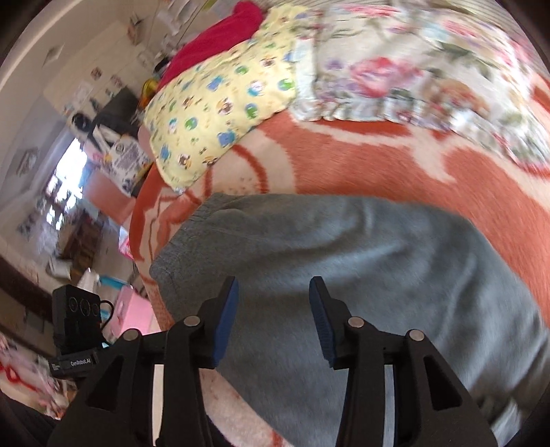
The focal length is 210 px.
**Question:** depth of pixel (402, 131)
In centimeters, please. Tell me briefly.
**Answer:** Pixel (402, 131) sits 21.1cm from the camera.

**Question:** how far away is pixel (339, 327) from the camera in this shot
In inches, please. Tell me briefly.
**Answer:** Along the camera's viewing axis, pixel (339, 327) is 2.9in out.

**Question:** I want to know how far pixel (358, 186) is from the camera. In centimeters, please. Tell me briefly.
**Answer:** The range from the camera to pixel (358, 186) is 22.0cm.

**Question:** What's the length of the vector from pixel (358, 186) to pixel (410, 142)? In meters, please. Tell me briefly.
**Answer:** The actual distance between pixel (358, 186) and pixel (410, 142) is close to 0.092m.

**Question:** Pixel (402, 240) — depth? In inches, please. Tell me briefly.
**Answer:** The distance between the lens and pixel (402, 240) is 5.3in.

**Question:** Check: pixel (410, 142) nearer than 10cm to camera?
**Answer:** no

